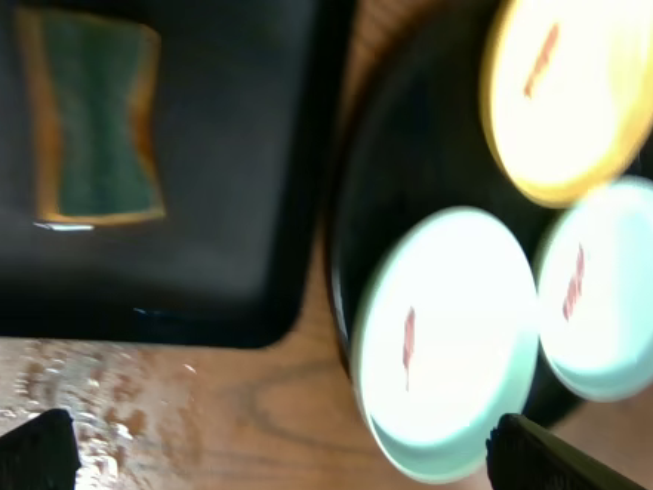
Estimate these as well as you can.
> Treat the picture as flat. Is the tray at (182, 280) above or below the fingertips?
Above
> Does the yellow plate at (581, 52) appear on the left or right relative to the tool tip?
Right
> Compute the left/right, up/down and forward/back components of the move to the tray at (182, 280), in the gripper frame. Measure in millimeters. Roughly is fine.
Left by 57 mm, then down by 55 mm, then forward by 171 mm
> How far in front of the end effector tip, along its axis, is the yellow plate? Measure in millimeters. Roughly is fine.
320 mm
